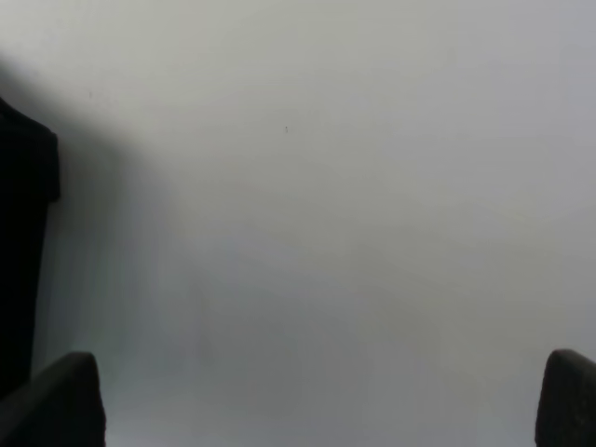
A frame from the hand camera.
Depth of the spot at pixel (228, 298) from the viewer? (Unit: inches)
The camera is 9.8 in from the spot at pixel (228, 298).
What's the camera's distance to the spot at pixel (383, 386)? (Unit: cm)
Somewhere near 25.0 cm.
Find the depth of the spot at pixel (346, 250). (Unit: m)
Depth: 0.243 m.
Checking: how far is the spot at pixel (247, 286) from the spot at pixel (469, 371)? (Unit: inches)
It's about 4.1 in.
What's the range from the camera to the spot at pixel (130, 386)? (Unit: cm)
The spot at pixel (130, 386) sits about 26.0 cm away.
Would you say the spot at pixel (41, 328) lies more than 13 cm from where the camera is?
yes
